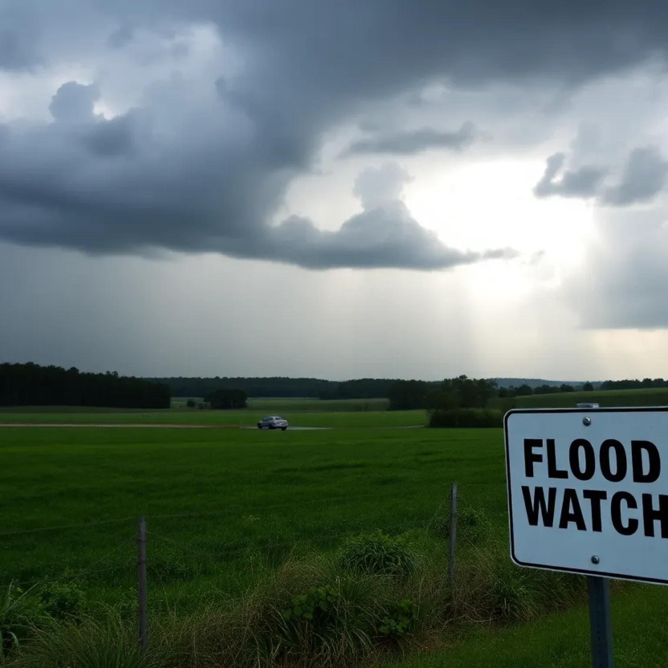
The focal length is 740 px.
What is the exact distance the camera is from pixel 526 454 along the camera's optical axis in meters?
2.51

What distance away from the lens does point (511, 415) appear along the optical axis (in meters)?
2.57

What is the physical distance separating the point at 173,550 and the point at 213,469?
17.9m

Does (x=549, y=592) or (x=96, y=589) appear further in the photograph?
(x=96, y=589)

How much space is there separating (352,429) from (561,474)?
248ft

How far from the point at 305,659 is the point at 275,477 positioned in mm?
23569

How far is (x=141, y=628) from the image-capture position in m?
6.35

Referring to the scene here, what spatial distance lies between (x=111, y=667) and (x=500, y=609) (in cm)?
440

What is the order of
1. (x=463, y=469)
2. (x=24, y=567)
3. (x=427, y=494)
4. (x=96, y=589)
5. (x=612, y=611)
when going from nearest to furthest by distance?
(x=612, y=611) → (x=96, y=589) → (x=24, y=567) → (x=427, y=494) → (x=463, y=469)

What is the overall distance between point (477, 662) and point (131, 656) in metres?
2.87

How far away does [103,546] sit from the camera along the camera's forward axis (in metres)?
16.7

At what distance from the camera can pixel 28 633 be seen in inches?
273

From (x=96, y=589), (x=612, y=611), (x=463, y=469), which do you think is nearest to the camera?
(x=612, y=611)

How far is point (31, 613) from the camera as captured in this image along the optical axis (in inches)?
284

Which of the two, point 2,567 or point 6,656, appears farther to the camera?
point 2,567

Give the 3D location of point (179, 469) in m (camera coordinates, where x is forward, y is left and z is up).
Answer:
(33.41, 6.99, -6.12)

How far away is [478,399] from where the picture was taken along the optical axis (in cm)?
7400

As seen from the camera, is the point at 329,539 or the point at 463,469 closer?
the point at 329,539

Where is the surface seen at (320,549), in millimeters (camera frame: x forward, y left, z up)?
(14406, 268, -4215)

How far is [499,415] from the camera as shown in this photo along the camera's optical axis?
254ft

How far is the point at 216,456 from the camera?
4006 centimetres

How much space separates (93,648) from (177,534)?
41.1ft

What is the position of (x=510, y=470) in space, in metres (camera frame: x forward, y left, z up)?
(2.57, -0.61, -0.48)
